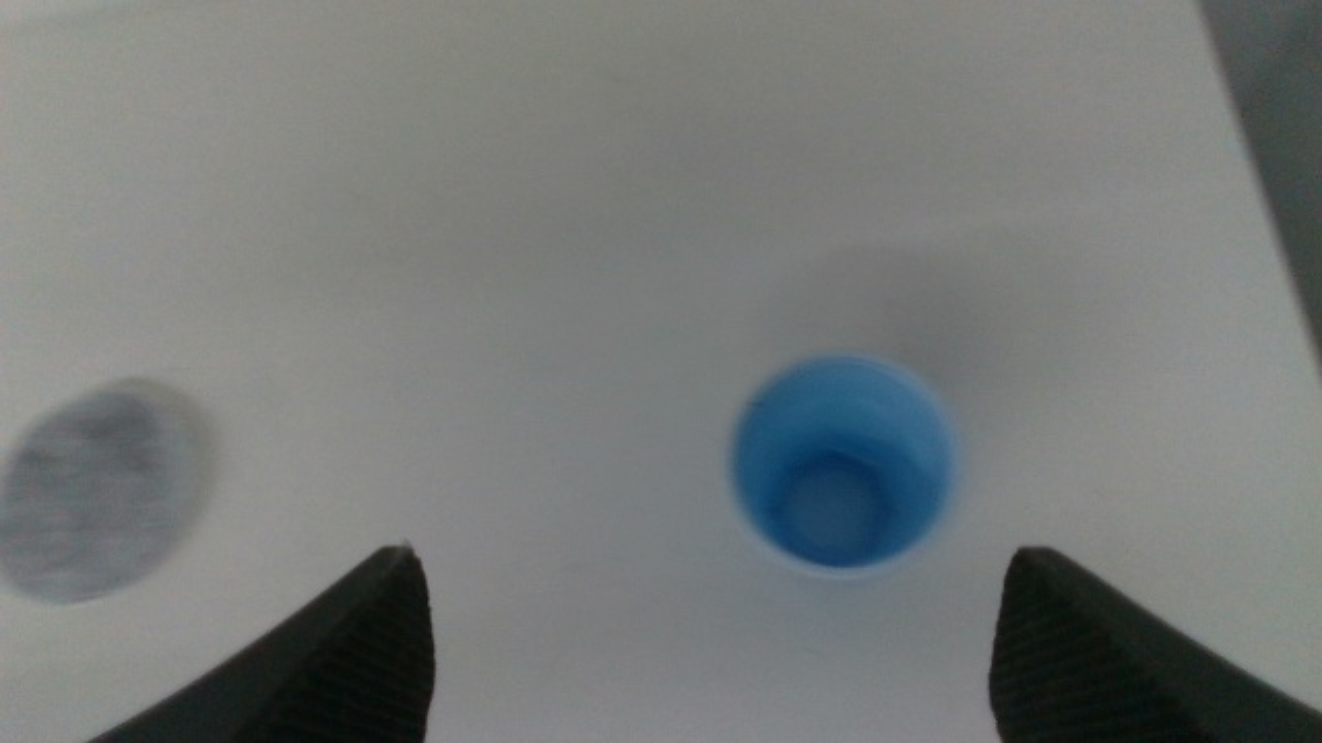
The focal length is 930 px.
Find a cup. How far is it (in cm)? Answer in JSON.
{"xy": [845, 465], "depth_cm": 35.3}
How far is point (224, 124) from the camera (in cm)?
46.0
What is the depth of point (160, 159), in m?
0.457
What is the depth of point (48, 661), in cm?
37.1
